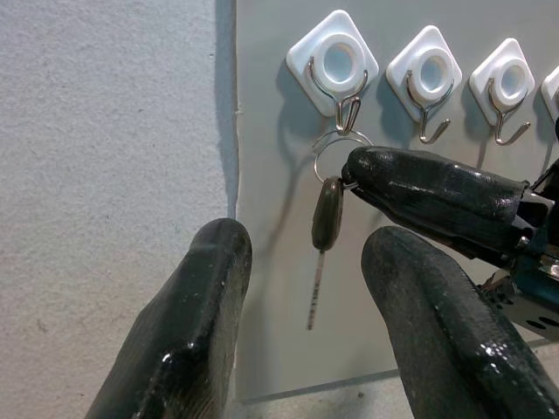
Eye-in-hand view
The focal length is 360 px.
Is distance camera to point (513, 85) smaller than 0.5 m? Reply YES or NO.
YES
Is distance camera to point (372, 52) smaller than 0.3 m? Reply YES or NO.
YES
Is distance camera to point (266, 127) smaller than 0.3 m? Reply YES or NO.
YES
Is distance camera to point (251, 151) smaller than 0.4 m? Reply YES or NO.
YES
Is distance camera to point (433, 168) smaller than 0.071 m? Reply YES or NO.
NO
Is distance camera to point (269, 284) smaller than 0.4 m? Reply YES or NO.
YES
